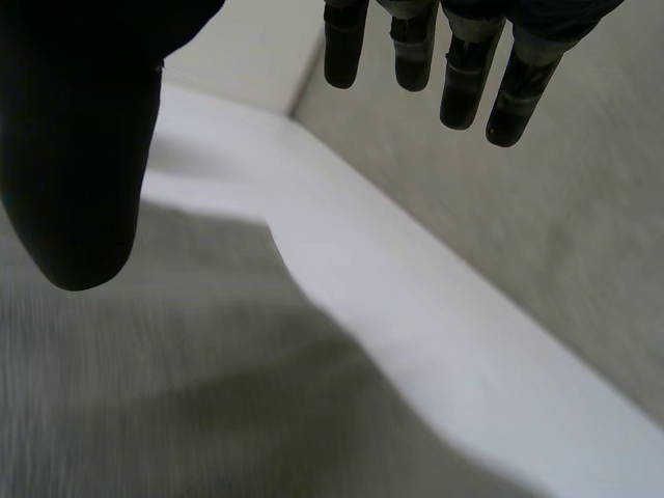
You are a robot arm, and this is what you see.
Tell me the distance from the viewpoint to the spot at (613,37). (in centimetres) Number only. 50.3
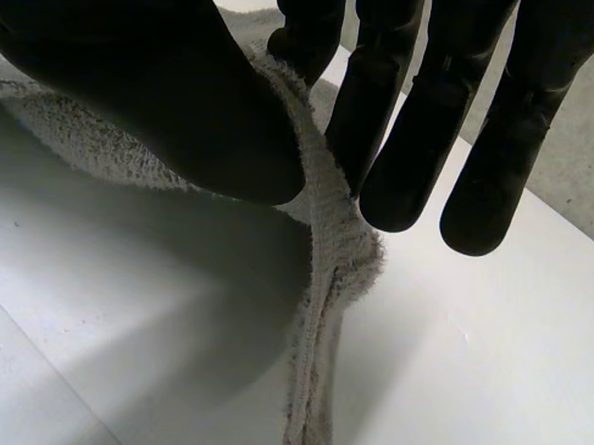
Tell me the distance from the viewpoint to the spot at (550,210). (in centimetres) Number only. 54.4
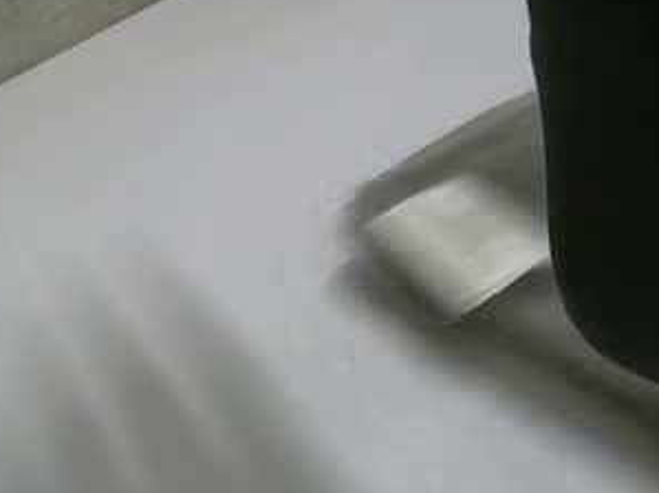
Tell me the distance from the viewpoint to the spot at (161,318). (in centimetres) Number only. 30.9
